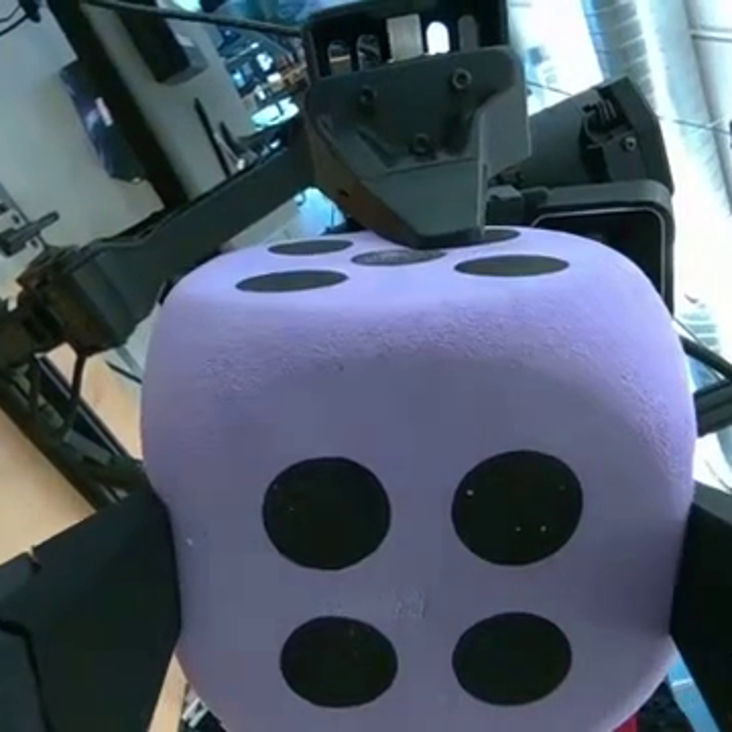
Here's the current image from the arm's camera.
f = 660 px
**The distance from the gripper fingertips to the purple die located at 421,419 is what? Tell me briefly.**
Close to 34mm.

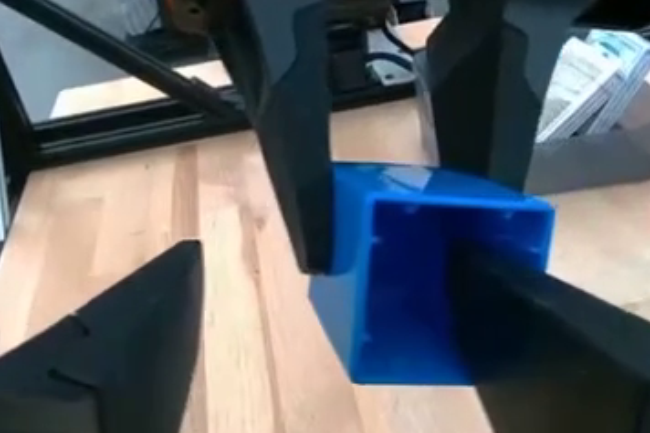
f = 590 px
**The distance from the gripper fingertips to the grey bin located at 610,158 is what? Tell me briefly.**
Close to 446mm.

